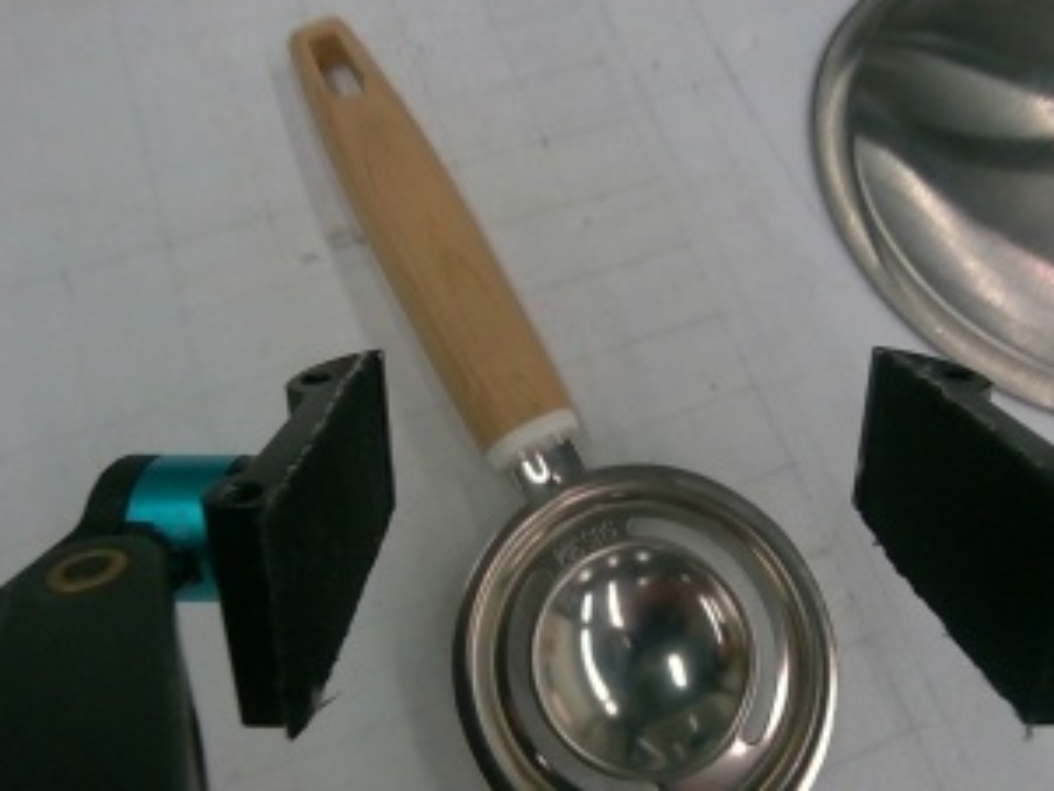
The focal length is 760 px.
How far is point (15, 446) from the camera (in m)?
0.160
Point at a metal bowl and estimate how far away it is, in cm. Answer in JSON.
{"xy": [646, 642], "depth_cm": 14.5}
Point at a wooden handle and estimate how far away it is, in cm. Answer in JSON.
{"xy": [428, 246], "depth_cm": 16.3}
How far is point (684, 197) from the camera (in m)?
0.191
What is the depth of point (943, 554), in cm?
8.6
